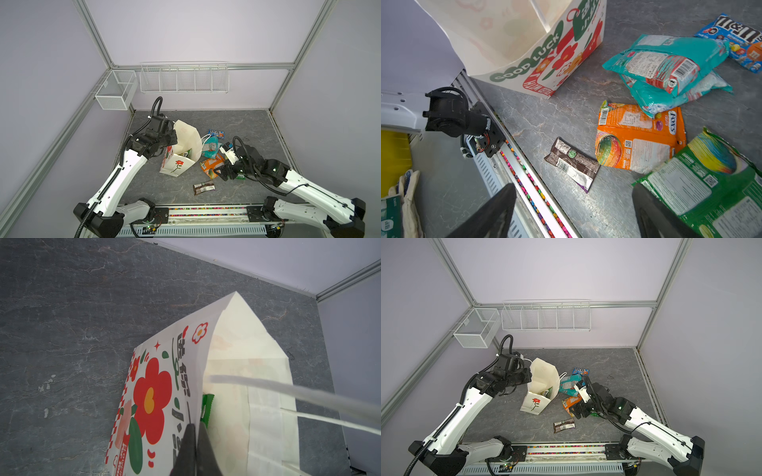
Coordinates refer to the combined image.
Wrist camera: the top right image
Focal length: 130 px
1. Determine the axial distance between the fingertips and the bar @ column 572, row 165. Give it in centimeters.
Around 14.1 cm to go.
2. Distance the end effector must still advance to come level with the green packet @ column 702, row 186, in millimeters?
I'd say 63 mm.
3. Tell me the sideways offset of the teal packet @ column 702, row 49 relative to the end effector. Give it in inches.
I'd say 8.2 in to the right.
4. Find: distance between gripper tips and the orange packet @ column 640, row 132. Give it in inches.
The orange packet @ column 640, row 132 is 7.5 in away.
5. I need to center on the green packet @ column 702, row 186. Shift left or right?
Right, I think.
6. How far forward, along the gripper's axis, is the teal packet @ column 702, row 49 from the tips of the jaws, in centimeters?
About 16.9 cm.
